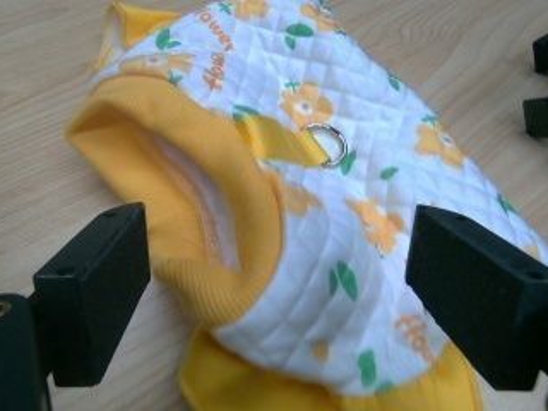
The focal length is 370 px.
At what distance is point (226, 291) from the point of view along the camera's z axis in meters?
0.107

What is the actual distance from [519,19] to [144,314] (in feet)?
1.135

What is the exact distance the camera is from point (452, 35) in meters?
0.278

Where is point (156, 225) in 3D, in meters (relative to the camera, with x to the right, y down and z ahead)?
(-0.045, 0.007, 0.138)

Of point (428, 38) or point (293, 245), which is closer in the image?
point (293, 245)

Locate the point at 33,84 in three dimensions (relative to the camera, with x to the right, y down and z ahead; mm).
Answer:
(-129, -65, 189)

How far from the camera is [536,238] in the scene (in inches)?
6.49

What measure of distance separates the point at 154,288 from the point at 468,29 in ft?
0.940

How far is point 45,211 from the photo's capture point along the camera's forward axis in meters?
0.152

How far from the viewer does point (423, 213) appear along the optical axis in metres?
0.093

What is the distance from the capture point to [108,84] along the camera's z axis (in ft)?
0.469

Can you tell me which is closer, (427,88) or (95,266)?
(95,266)

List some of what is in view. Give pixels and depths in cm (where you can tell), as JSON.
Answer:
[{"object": "vest", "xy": [358, 170], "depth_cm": 17.6}, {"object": "small metal ring", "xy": [327, 142]}]

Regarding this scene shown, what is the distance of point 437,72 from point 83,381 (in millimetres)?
260

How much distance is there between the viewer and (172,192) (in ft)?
0.468

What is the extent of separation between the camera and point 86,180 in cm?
16.4

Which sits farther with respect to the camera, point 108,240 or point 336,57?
point 336,57
